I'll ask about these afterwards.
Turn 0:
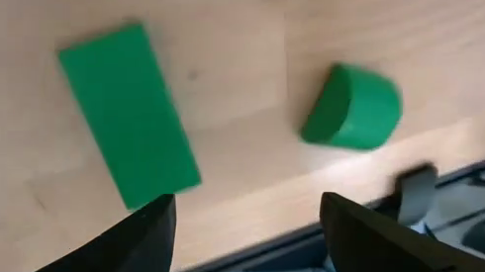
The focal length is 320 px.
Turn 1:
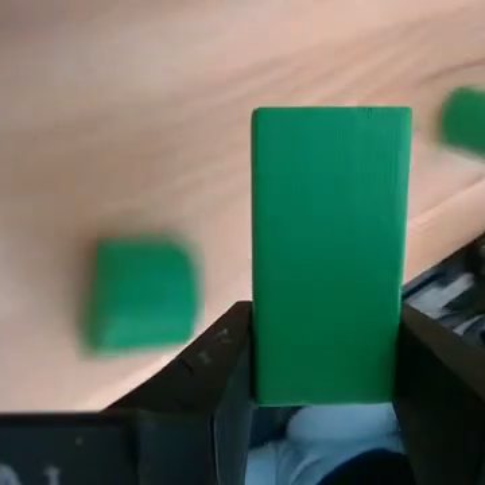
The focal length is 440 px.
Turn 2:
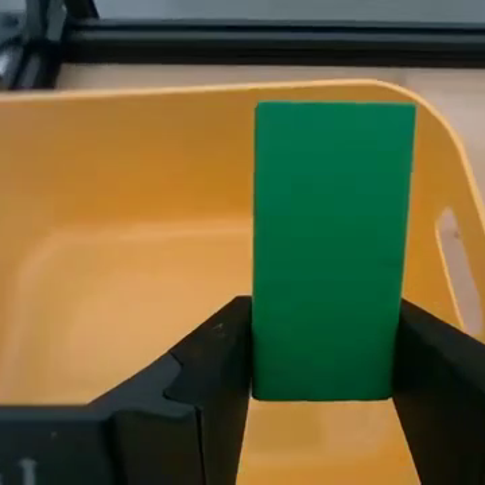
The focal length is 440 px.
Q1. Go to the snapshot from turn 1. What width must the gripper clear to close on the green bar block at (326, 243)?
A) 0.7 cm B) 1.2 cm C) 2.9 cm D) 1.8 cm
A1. C

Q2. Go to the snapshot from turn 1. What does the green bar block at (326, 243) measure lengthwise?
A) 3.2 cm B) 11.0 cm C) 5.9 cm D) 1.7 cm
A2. C

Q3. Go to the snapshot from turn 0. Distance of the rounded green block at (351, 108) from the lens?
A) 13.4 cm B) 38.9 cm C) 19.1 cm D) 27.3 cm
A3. A

